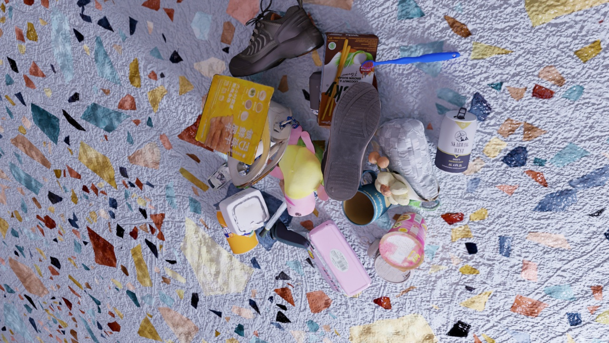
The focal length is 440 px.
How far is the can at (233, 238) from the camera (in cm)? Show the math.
Endpoints: (218, 210), (238, 254)
True size ≈ 13.4 cm
Apparent size = sqrt((238 - 218)^2 + (254 - 210)^2) = 48 px
Depth = focal length * true size / apparent size = 440 * 13.4 / 48 = 122.8 cm
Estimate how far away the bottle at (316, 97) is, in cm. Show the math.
Endpoints: (319, 70), (317, 118)
True size ≈ 10.4 cm
Apparent size = sqrt((319 - 317)^2 + (118 - 70)^2) = 48 px
Depth = focal length * true size / apparent size = 440 * 10.4 / 48 = 95.3 cm
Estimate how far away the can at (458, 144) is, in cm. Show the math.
Endpoints: (463, 107), (448, 172)
True size ≈ 12.9 cm
Apparent size = sqrt((463 - 448)^2 + (172 - 107)^2) = 67 px
Depth = focal length * true size / apparent size = 440 * 12.9 / 67 = 84.7 cm
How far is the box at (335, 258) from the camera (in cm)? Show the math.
Endpoints: (315, 227), (357, 294)
True size ≈ 20.3 cm
Apparent size = sqrt((357 - 315)^2 + (294 - 227)^2) = 79 px
Depth = focal length * true size / apparent size = 440 * 20.3 / 79 = 113.1 cm
